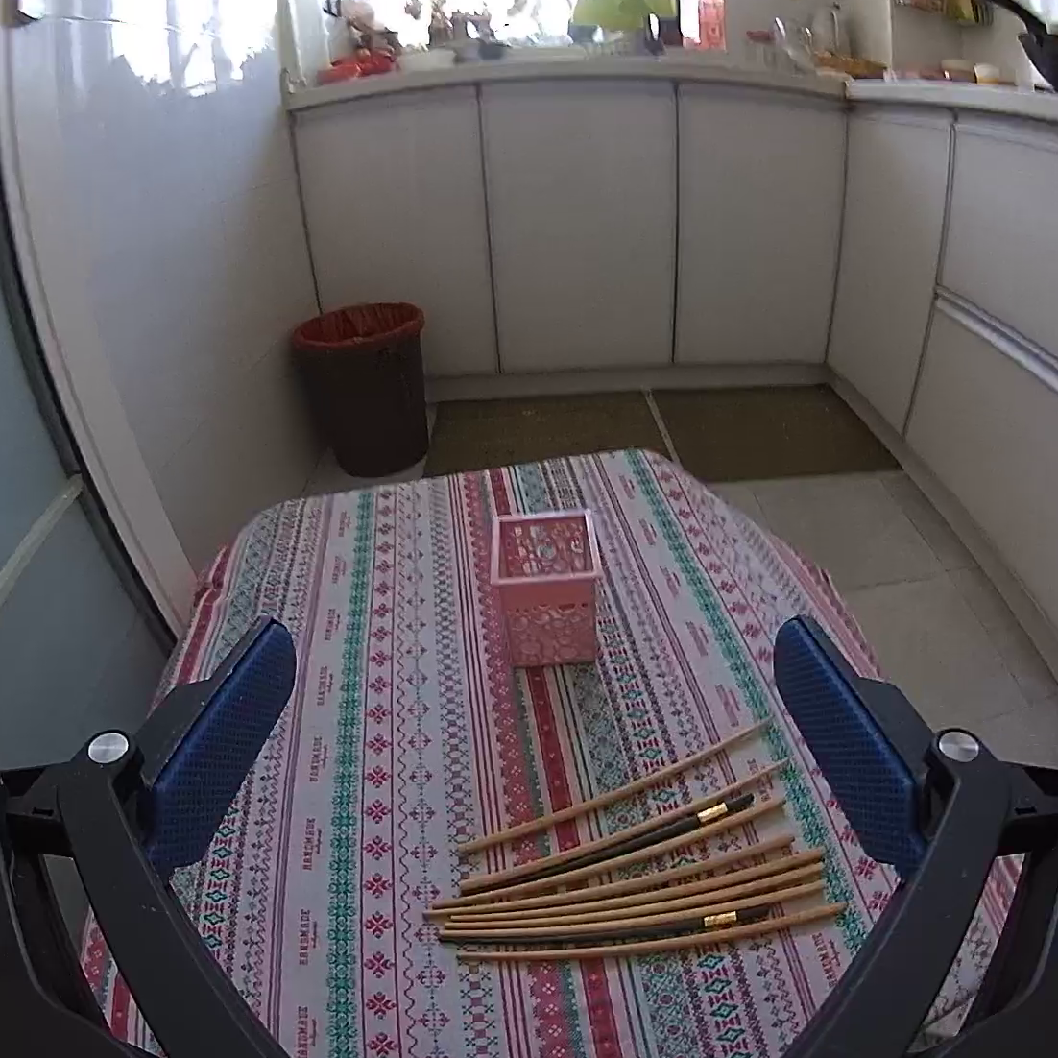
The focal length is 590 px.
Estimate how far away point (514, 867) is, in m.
0.313
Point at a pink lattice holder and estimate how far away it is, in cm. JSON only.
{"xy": [545, 596], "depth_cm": 41.2}
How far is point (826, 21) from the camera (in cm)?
120.0
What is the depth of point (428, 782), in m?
0.368
